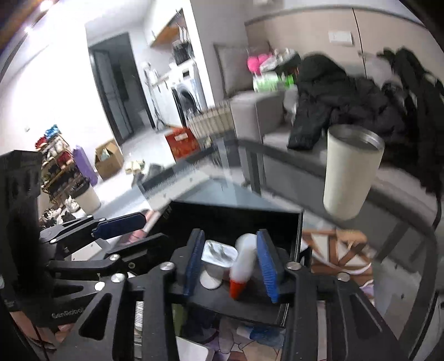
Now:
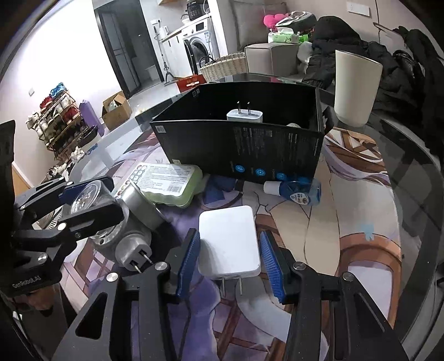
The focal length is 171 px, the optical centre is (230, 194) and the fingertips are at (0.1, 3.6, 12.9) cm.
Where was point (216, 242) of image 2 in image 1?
out of view
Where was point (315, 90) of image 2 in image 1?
[298, 216]
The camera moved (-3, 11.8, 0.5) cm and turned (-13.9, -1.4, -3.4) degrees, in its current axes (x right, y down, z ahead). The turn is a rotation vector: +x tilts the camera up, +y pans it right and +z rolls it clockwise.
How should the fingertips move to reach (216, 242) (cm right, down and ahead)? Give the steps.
In image 1: out of view, so can't triangulate
Depth by eye ~ 12.2 cm
Right of the camera = (x - centre x) * depth / focal length = (216 - 230) * 12.2 / 171 = -1.0 cm
Down from the camera = (y - centre y) * depth / focal length = (242 - 194) * 12.2 / 171 = 3.4 cm
From the fingertips = (right, down, depth) - fingertips = (-1.0, 3.4, 12.2) - (0.1, 3.6, 12.9) = (-1.1, -0.2, -0.7) cm
Between the fingers? yes
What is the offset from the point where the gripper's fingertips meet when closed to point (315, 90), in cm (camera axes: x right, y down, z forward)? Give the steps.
In image 1: (298, 216)
Lens distortion: too large to triangulate
Depth by eye ~ 16.1 cm
Right of the camera ~ 10.4 cm
Down from the camera ~ -12.6 cm
From the fingertips = (right, down, depth) - fingertips = (10.4, -12.6, 16.1) - (0.1, 3.6, 12.9) = (10.3, -16.2, 3.2) cm
Between the fingers? no
